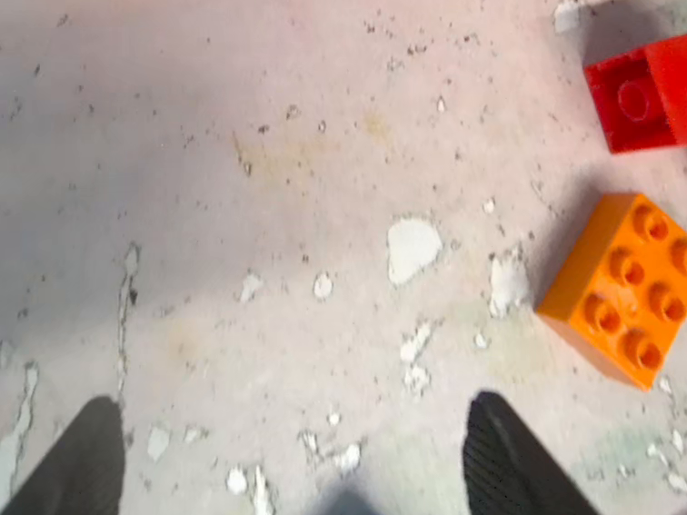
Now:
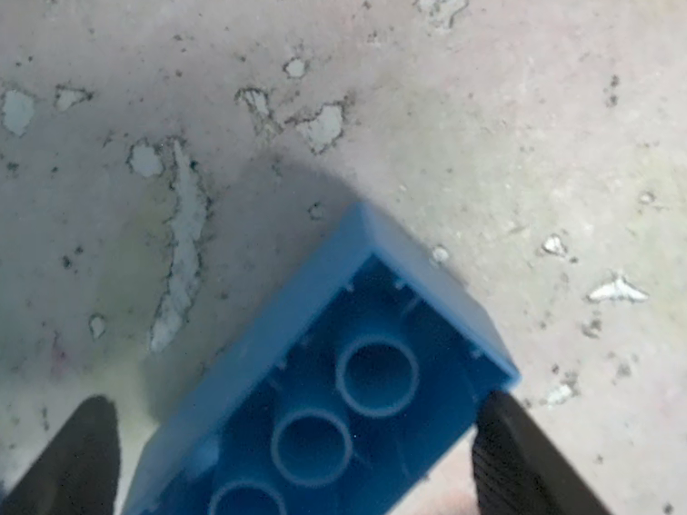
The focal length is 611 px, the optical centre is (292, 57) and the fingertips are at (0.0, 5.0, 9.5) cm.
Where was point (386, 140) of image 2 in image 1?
[385, 469]
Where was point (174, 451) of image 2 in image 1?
out of view
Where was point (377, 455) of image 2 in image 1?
out of view
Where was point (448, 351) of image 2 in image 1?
out of view
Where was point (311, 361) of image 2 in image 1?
out of view
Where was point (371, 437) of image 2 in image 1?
out of view
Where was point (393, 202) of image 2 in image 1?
[388, 512]
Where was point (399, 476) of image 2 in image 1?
out of view
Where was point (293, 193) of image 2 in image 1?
[328, 507]
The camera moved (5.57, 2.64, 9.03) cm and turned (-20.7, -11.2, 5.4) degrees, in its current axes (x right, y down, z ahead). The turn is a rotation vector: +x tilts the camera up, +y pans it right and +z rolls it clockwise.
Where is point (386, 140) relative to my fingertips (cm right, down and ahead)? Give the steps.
Same point in image 1: (385, 469)
Lens distortion: small
Without the rotation = (385, 469) rotated by (20.7, 11.2, -5.4) degrees = (515, 199)
Shift in x = 515 − 386 = 129 px
Pixels from centre = 515 − 292 = 223 px
Depth = (focal length × move right − pixels from centre × move ahead) ÷ shift = (611 × 5.57 − 223 × 9.03) ÷ 129 = (3403.27 − 2013.69) ÷ 129 = 1389.58 ÷ 129 = 10.8 cm
Right of the camera = (x − centre x) × depth ÷ focal length = (386 − 292) × 10.8 ÷ 611 = 1.7 cm
Down from the camera = (y − centre y) × depth ÷ focal length = (140 − 57) × 10.8 ÷ 611 = 1.5 cm
Offset = (right, down, depth) − fingertips = (1.7, 1.5, 10.8) − (0.0, 5.0, 9.5) = (1.7, -3.5, 1.3) cm
Between the fingers? no
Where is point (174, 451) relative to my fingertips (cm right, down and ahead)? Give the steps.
Same point in image 1: out of view, so can't triangulate
Depth ≈ 10.4 cm
Right of the camera ≈ -2.0 cm
Down from the camera ≈ 6.3 cm
Offset = (right, down, depth) − fingertips = (-2.0, 6.3, 10.4) − (0.0, 5.0, 9.5) = (-2.0, 1.3, 0.9) cm
Between the fingers? maybe
